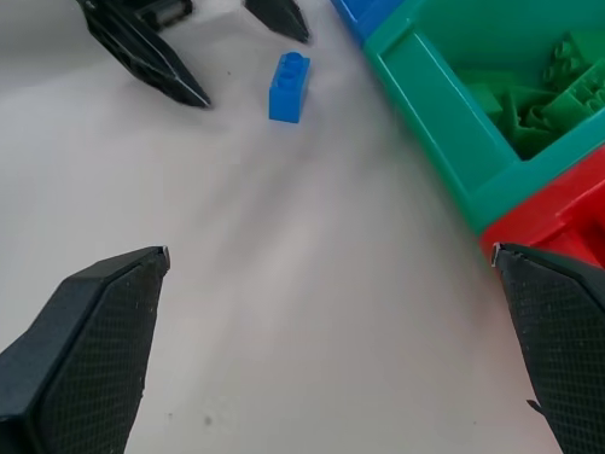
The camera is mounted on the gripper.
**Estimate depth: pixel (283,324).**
Approx. 18.5 cm.

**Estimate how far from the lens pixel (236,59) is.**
Approx. 28.0 cm.

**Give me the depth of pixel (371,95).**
Approx. 26.7 cm.

